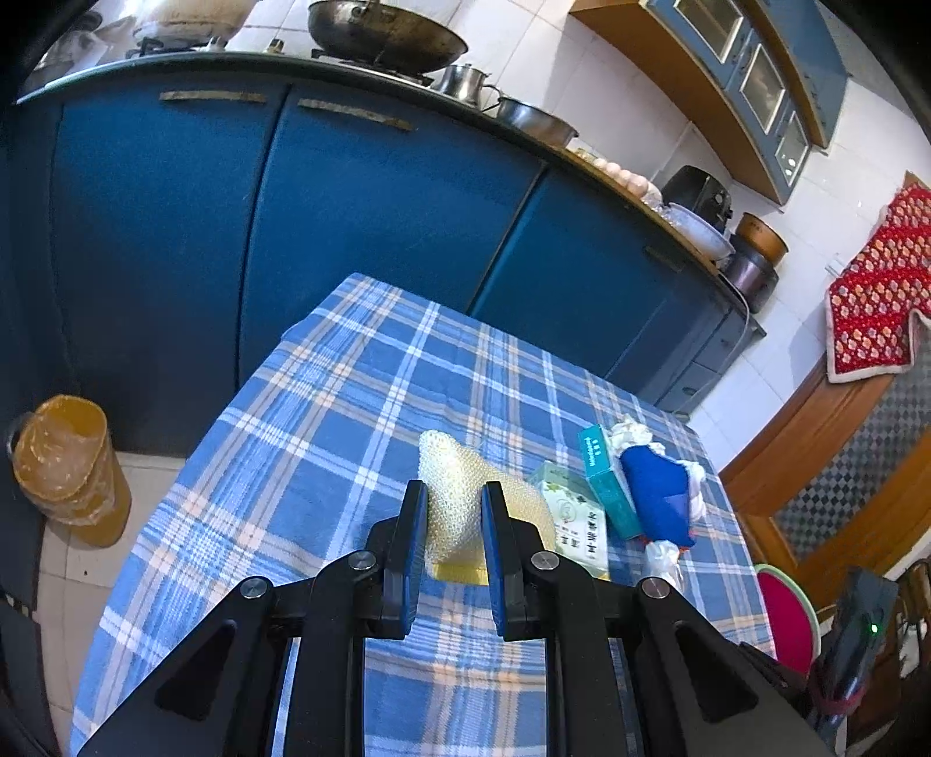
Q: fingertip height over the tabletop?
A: 83 millimeters
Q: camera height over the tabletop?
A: 185 millimeters
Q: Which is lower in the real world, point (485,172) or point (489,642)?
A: Point (489,642)
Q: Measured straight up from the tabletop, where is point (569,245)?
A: 109 millimeters
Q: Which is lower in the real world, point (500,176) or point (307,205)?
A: Point (307,205)
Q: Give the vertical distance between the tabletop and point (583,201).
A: 193 millimeters
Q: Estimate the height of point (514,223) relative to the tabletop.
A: 105 millimeters
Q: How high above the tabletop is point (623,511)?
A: 35 millimeters
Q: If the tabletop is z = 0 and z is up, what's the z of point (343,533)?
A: 0 millimeters
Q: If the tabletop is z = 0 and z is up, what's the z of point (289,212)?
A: 36 millimeters
